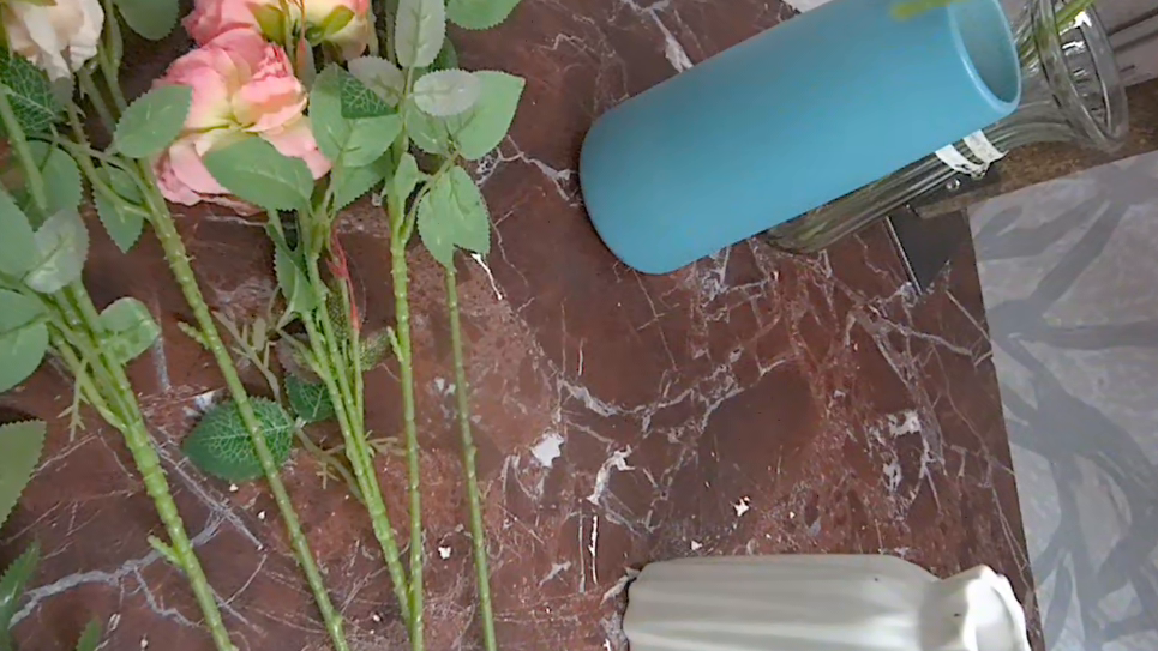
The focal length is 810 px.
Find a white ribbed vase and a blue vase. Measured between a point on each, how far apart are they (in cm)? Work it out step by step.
White ribbed vase: at (773, 627), depth ≈ 35.7 cm
Blue vase: at (845, 92), depth ≈ 35.7 cm
Gap across the image ≈ 22.4 cm
Depth gap = 35.7 - 35.7 = 0.0 cm
Total distance = √(gap across the image² + depth gap²) = √(22.4² + 0.0²) = 22.4 cm
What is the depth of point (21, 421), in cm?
28.3
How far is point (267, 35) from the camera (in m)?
0.330
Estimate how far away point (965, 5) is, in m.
0.371
